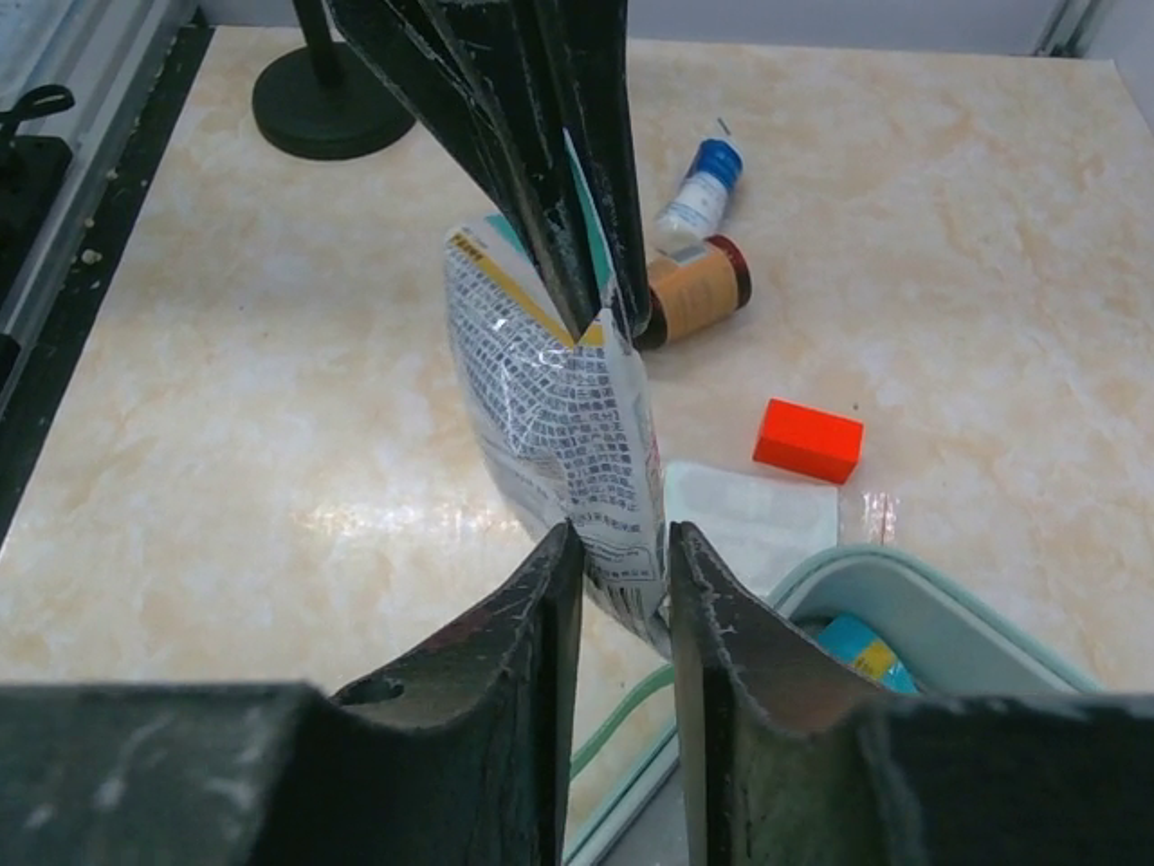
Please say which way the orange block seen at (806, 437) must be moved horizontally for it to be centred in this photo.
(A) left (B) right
A
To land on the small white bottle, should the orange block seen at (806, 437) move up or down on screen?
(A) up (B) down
A
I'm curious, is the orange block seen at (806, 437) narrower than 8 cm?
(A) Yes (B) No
A
